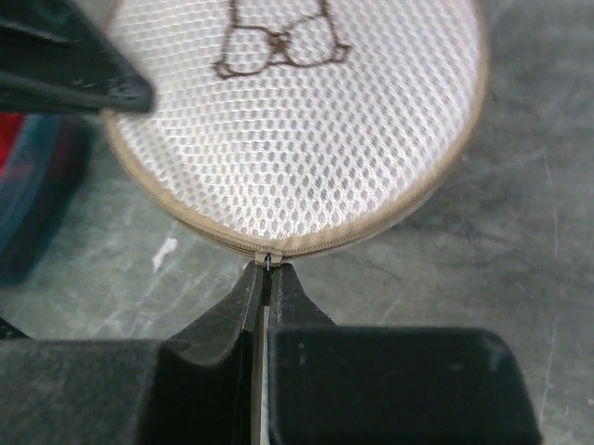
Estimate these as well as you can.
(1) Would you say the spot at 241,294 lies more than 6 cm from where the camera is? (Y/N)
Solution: Y
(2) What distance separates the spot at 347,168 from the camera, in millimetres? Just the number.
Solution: 145
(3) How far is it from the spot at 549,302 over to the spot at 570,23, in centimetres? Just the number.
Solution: 18.5
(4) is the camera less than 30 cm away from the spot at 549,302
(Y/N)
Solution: Y
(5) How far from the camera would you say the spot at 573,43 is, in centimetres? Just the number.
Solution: 26.3
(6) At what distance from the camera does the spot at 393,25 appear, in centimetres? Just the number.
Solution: 15.6
